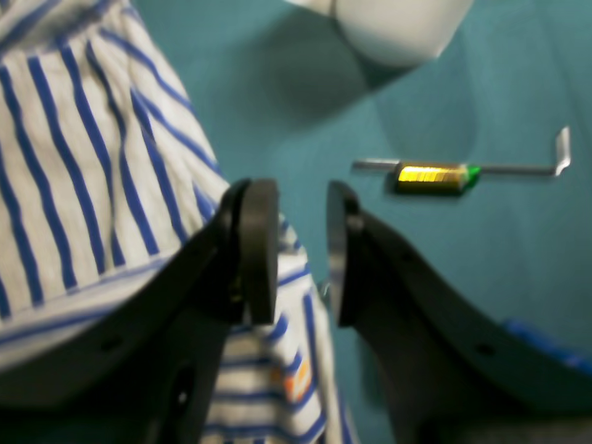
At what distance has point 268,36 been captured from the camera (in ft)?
0.699

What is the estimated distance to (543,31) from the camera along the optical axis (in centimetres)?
23.7

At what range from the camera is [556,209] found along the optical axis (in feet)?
0.721

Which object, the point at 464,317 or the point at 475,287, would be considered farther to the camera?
the point at 475,287

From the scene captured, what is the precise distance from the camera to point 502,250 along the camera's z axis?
0.212 m

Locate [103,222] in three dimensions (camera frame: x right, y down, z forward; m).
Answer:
(-0.106, 0.000, 0.187)

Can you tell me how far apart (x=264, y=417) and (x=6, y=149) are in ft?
0.666

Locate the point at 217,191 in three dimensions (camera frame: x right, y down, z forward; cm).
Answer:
(-4.4, -1.7, 18.9)

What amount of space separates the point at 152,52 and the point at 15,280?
0.146 meters

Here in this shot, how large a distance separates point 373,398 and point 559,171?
0.191 metres

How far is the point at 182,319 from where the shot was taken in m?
0.068

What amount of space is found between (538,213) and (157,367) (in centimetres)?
24.3

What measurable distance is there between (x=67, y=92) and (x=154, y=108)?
5.4cm

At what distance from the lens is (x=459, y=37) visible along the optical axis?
22.9 cm

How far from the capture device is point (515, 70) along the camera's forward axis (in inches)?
9.07

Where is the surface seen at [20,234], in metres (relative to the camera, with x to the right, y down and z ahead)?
(-0.148, 0.006, 0.181)

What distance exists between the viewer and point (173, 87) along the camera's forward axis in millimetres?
195

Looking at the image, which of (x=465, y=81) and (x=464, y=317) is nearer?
(x=464, y=317)

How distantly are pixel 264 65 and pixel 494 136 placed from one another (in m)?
0.157

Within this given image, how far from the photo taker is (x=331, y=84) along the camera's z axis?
21.3 centimetres

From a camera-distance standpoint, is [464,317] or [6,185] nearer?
[464,317]
